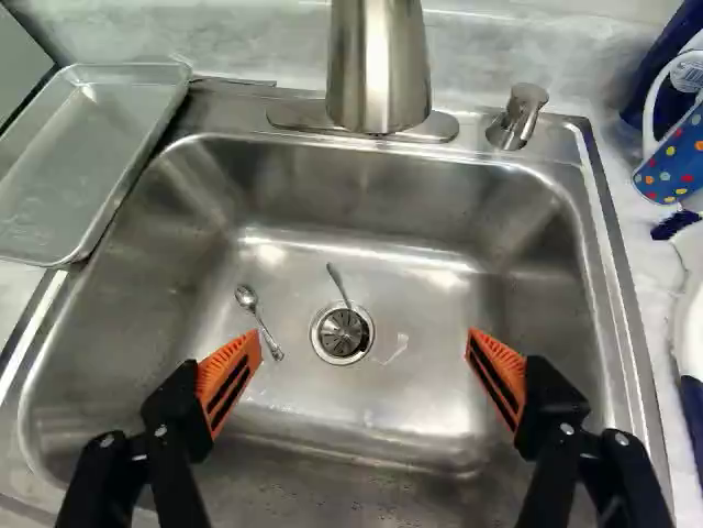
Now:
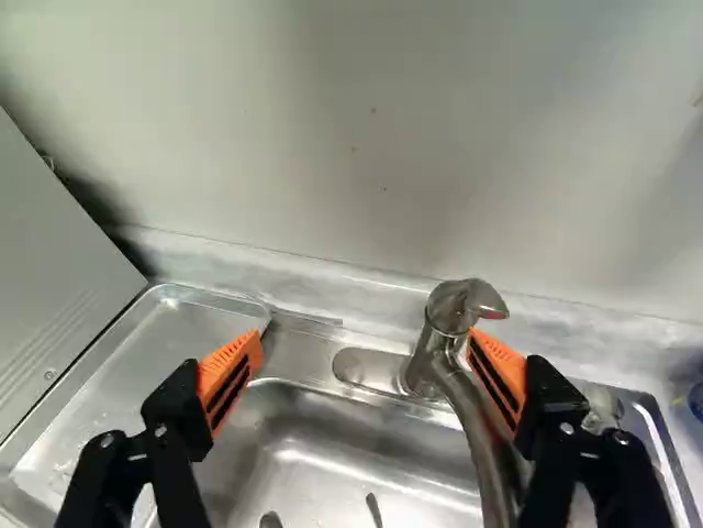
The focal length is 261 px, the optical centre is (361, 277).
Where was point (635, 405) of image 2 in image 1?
[567, 124]
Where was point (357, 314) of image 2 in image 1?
[288, 65]
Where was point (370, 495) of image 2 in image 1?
[330, 263]
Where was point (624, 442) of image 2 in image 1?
on the gripper
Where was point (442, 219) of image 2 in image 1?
out of view
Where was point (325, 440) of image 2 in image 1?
[282, 221]
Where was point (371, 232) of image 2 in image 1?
out of view
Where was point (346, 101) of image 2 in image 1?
out of view
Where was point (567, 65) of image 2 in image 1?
out of view
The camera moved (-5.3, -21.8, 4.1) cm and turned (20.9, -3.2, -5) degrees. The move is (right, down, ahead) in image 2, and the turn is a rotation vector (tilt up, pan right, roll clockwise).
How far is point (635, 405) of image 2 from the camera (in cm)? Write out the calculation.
Match in image 1: (567, 124)
Lens distortion: too large to triangulate
Estimated depth ≈ 33.7 cm
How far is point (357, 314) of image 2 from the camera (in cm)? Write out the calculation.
Match in image 1: (288, 65)
Lens distortion: small
With the camera's turn undone = (288, 65) rotated by (-20.9, 3.2, 5) degrees = (327, 189)
Parallax in y = 189 - 314 = -125 px
Pixels from centre = 189 - 277 = -88 px
Depth = (focal length * move down - pixels from centre * move ahead) / parallax = (261 * (-21.8) - (-88) * 4.1) / (-125) = (-5689.8 - (-360.8)) / (-125) = -5329 / (-125) = 42.6 cm
